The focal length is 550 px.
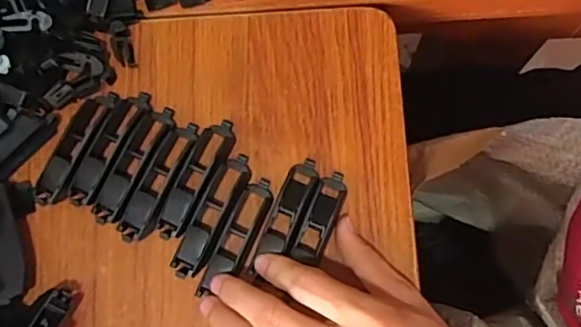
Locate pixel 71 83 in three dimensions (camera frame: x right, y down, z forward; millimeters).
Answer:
(-135, -49, 336)

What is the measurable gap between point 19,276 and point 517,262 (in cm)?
44.1

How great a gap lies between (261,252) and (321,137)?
3.14 inches

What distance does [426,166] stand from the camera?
1.322ft

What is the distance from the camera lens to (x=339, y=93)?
339mm

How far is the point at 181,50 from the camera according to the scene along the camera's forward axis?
1.143 feet

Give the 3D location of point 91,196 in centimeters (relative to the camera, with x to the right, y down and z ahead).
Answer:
(-11.6, 1.9, 31.7)

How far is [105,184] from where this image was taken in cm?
31.7

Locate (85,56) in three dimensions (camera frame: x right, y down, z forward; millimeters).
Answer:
(-125, -65, 334)

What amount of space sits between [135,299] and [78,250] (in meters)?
0.04

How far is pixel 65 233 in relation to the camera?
0.32m

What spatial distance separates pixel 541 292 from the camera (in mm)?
382

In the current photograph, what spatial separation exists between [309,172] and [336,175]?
16 mm

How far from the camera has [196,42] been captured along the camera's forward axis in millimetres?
350

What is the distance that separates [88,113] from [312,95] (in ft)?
0.45

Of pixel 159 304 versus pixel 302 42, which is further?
pixel 302 42

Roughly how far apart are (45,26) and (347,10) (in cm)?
18.4

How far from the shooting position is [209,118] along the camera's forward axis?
1.111 feet

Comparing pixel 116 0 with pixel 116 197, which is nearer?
pixel 116 197

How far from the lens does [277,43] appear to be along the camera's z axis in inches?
13.69

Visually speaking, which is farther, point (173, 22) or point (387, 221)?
point (173, 22)
